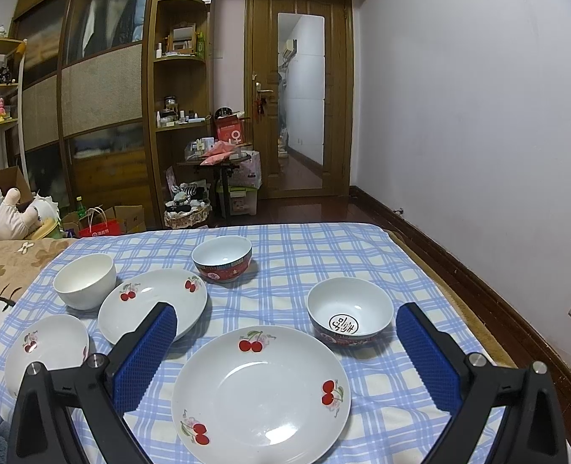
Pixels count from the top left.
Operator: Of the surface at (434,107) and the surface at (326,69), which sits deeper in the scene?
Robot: the surface at (326,69)
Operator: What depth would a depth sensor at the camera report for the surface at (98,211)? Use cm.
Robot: ~105 cm
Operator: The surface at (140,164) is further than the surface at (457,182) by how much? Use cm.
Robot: ~32 cm
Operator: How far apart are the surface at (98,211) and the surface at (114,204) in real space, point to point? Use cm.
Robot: ~46 cm
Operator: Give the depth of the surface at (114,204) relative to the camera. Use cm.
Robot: ~145 cm
